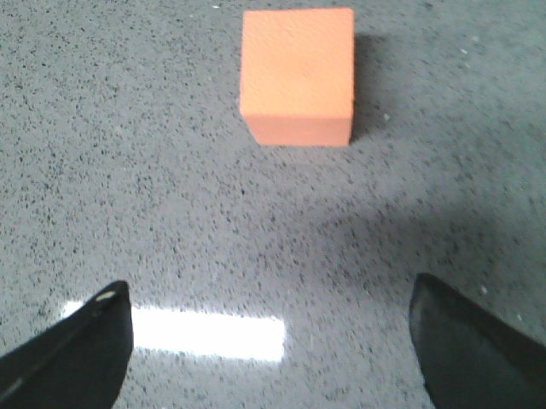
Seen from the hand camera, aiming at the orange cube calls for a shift up.
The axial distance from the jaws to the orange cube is 14.2cm.
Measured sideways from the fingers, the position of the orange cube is 1.1cm to the right.
